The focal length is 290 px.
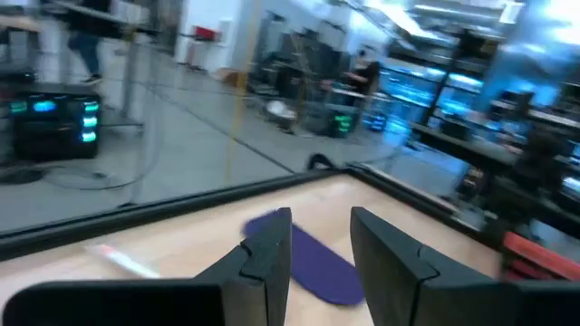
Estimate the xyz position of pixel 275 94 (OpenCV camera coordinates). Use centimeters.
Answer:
(-28.2, -122.2, 504.2)

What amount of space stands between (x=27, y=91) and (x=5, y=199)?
72.8 cm

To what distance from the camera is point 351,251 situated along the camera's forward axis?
44.6 cm

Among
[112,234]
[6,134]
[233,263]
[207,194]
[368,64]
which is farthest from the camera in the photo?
[368,64]

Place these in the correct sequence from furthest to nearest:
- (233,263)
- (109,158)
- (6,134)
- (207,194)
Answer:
(109,158)
(6,134)
(207,194)
(233,263)

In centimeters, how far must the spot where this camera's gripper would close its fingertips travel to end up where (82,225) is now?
30.9

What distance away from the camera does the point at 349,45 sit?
4991 mm

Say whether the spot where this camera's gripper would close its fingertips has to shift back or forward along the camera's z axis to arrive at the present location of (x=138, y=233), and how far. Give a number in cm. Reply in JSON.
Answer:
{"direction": "forward", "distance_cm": 23.7}

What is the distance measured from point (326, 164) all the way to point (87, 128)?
2122mm

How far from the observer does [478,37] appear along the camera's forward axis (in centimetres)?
143.1

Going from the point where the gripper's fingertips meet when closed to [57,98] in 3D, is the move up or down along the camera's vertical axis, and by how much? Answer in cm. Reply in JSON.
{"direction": "up", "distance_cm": 47.1}

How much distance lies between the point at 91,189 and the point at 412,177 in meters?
3.51

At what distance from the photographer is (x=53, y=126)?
6.466ft

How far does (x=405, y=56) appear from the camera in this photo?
187.62 inches

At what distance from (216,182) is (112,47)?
169.3 centimetres

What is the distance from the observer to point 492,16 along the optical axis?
13.224 feet

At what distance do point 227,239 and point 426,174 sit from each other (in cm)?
400.5

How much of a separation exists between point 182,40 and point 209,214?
5362 millimetres

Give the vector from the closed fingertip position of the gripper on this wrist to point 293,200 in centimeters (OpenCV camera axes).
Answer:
(-0.9, 4.6, 43.8)

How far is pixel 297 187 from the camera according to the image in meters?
0.61

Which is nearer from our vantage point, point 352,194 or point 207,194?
point 207,194

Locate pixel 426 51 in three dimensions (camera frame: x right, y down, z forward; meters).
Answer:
(2.135, -1.828, 4.642)

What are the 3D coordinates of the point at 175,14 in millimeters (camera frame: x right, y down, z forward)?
(-1935, -2512, 4812)

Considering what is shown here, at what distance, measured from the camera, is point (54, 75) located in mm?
2512

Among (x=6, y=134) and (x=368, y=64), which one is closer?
(x=6, y=134)

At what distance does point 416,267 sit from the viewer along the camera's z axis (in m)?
0.06

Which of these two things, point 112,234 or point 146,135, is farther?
point 146,135
